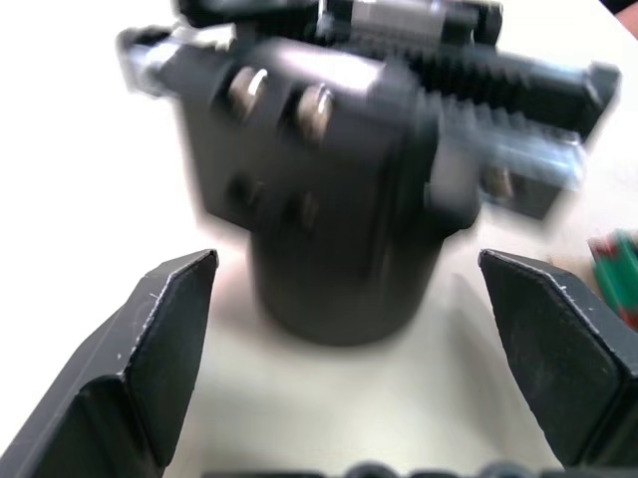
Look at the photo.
How distant is the point at [393, 448] from the point at [185, 43] in centimetres?
Answer:
8.7 cm.
What depth does the camera see the point at [287, 333] at in centimetres?
Answer:
9.9 cm.
How far into the scene is the point at [205, 247], counting from the camera in centimetres?
Answer:
11.6 cm.
Please report the distance between the lens and the point at [312, 372]. In centimetres, please.
Answer:
9.2 cm.
If I drew a straight line from the point at [254, 460] to the point at [295, 182], how long would it be in centimetres?
Answer:
5.6 cm.
Find the real distance, not the image one, between the point at [287, 333] and the point at [312, 372]. In centimetres, please.
Answer:
1.2 cm.
